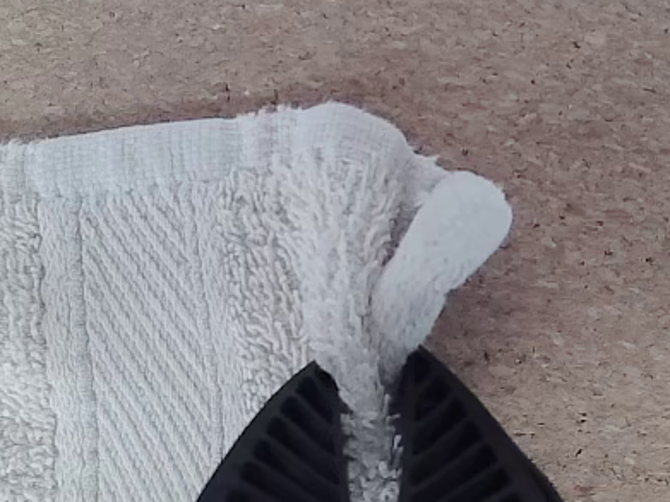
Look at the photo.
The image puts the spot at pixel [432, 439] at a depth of 12 cm.
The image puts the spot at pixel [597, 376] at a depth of 12 cm.
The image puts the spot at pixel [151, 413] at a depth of 13 cm.
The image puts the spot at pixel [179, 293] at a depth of 13 cm.
